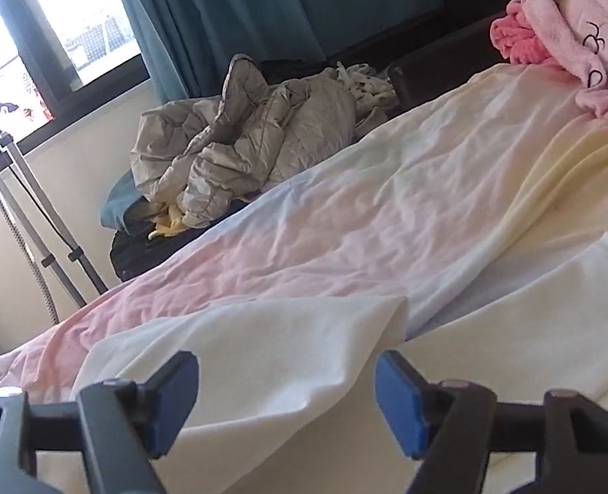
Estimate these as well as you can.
Range to the surface at 93,152?
That's 1.65 meters.
Range to the surface at 173,33?
That's 1.49 meters.
Range to the surface at 107,92?
That's 1.65 meters.
Range to the surface at 243,31?
That's 1.61 meters.
Range to the surface at 110,285?
That's 1.67 meters.
Range to the surface at 187,488?
That's 0.23 meters.
The surface at 173,33 to the surface at 243,31, how far?
Around 0.25 meters.
